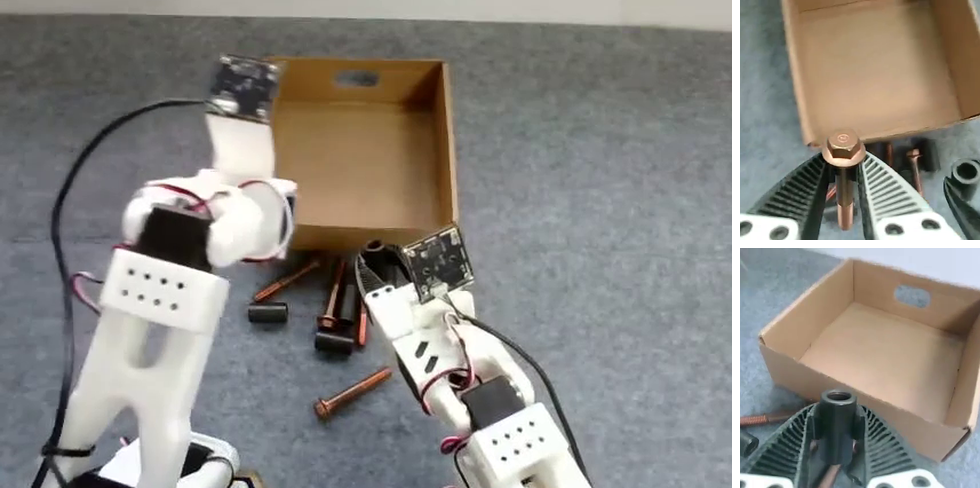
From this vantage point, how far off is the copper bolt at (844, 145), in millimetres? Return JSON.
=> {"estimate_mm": 109}
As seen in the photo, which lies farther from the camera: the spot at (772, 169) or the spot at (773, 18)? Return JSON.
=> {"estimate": "spot at (773, 18)"}
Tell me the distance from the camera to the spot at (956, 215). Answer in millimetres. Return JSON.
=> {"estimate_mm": 142}
